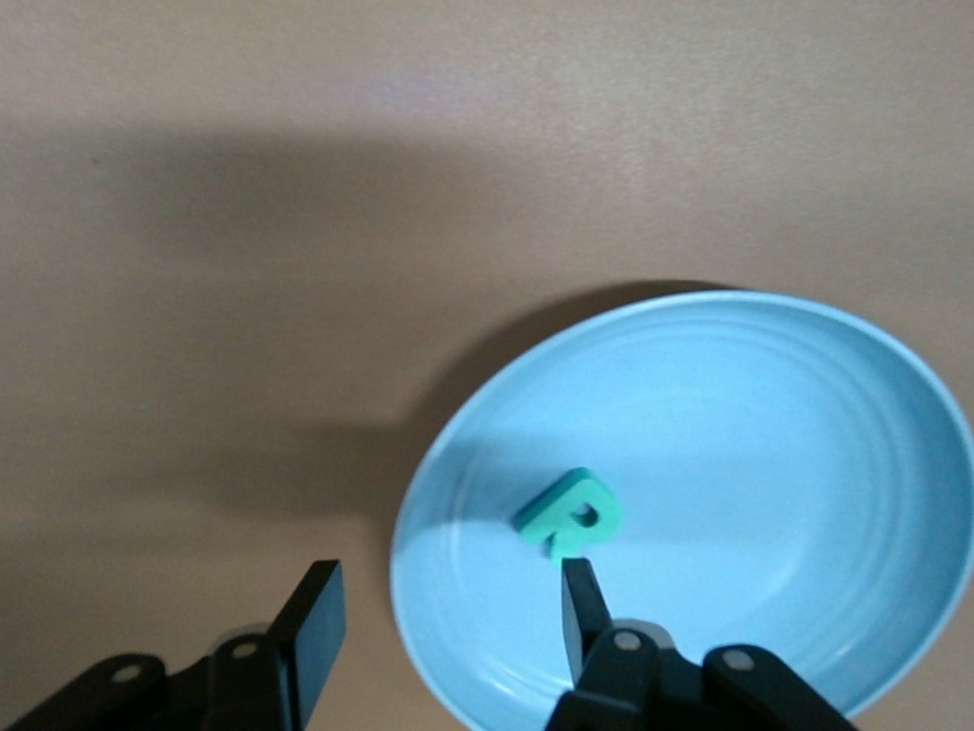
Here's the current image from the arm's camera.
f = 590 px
I'm teleoperating. How do I nudge the gripper in its own frame to get to the blue plate located at (x=792, y=459)? Reply in plain English. Answer: 11.7 cm right, 2.3 cm up and 4.3 cm forward in the hand's frame.
